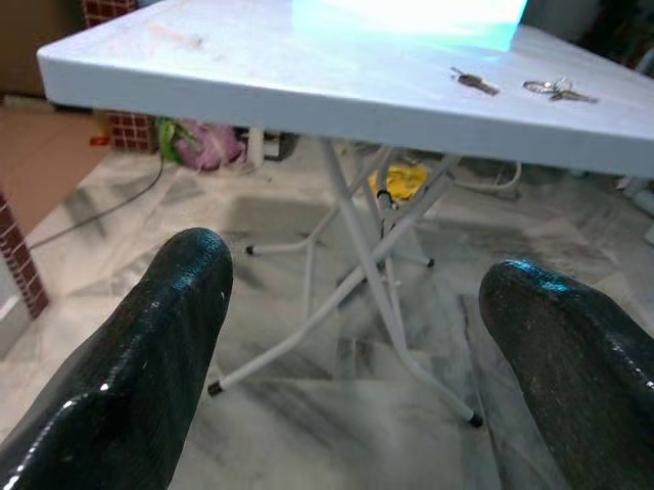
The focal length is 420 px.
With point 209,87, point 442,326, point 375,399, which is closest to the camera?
point 209,87

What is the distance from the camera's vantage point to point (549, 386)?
78mm

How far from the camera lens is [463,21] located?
83.7 cm

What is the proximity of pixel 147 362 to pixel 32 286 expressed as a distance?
1162 millimetres

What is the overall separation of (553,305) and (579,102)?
477mm

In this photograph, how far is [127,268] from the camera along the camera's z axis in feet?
3.91

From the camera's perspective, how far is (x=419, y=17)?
2.659 ft

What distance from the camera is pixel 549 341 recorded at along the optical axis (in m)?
0.08

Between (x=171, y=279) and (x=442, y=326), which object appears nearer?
(x=171, y=279)

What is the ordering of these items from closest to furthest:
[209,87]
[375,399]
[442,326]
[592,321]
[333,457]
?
1. [592,321]
2. [209,87]
3. [333,457]
4. [375,399]
5. [442,326]

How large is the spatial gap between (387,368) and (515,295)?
98.7 cm

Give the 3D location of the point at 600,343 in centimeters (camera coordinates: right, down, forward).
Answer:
(4.3, 1.6, 6.7)

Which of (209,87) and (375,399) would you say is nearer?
(209,87)

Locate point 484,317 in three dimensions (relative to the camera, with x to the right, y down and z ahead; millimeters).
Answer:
(39, 19, 105)

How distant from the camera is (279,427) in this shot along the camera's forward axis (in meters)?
0.88

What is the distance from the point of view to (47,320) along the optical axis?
102.3cm

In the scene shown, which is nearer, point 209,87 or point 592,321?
point 592,321

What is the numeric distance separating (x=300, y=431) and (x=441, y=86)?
73.9 cm

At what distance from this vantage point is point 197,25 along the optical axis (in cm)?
51.9

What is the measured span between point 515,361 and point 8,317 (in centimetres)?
114.8

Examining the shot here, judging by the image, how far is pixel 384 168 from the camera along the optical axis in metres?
1.00

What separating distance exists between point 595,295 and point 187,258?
79 mm

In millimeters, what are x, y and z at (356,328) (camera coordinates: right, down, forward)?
(65, 226, 1117)
